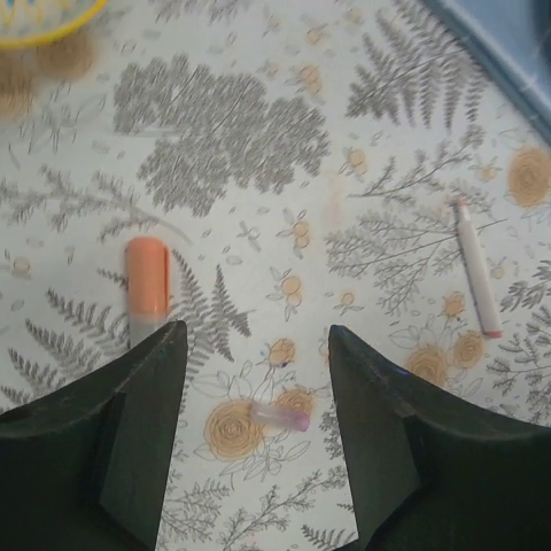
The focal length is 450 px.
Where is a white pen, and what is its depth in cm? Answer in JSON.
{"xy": [472, 249], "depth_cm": 32.4}
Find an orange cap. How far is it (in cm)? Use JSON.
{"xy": [148, 272], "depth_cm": 24.1}
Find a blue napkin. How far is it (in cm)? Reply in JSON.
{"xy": [520, 40], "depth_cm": 32.1}
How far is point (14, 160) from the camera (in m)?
0.233
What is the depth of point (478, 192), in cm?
33.0
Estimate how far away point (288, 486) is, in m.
0.304
